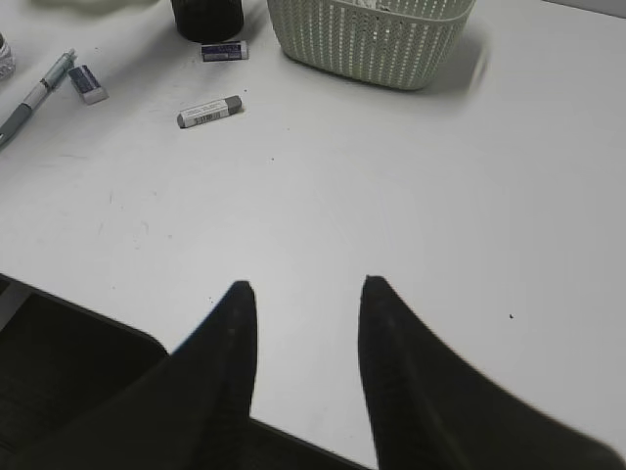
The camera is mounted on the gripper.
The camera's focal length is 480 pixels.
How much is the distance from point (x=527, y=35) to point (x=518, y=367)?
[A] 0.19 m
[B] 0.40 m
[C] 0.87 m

[B] 0.40 m

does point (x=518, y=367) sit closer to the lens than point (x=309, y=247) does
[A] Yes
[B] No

[A] Yes

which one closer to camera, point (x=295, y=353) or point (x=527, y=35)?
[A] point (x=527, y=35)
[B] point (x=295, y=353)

[B] point (x=295, y=353)

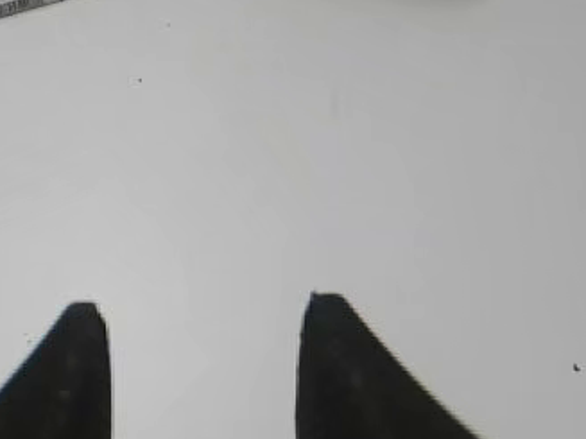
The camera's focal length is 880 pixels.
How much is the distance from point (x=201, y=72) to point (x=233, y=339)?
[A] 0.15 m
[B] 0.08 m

[A] 0.15 m

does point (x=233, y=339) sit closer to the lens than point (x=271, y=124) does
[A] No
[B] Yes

[B] Yes

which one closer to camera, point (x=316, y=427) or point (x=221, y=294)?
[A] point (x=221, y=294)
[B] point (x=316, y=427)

[B] point (x=316, y=427)

